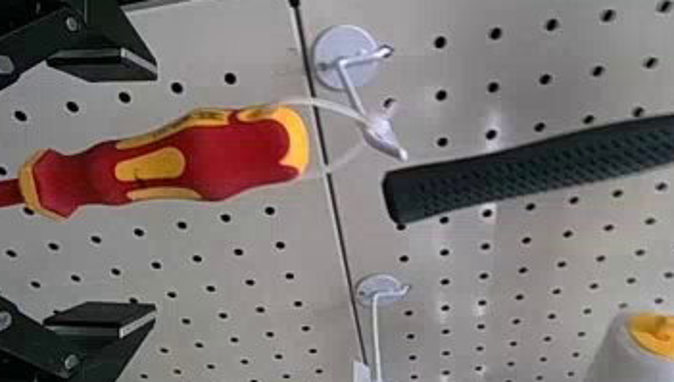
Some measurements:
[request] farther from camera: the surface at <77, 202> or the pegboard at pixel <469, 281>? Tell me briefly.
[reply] I'd go with the pegboard at pixel <469, 281>.
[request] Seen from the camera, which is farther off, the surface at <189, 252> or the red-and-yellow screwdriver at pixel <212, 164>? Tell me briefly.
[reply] Looks like the surface at <189, 252>.
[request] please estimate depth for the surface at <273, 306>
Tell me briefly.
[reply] About 12.4 inches from the camera.
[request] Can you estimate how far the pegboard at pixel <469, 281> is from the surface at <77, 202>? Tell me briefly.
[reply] roughly 10.3 inches
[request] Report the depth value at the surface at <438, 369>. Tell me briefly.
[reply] Estimated at 14.6 inches.
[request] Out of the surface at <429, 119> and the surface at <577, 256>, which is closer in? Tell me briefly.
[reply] The nearer one is the surface at <429, 119>.
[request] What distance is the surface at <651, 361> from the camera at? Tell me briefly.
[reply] The depth is 8.3 inches.
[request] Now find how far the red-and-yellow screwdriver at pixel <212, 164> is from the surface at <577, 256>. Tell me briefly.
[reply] My estimate is 11.0 inches.
